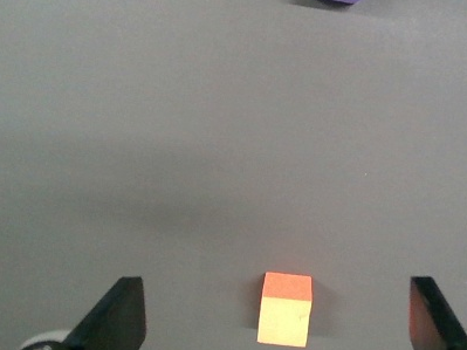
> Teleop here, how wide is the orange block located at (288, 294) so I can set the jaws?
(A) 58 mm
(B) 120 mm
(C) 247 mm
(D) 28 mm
A
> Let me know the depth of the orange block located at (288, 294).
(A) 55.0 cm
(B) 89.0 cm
A
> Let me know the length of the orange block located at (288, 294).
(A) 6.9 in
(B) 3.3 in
B
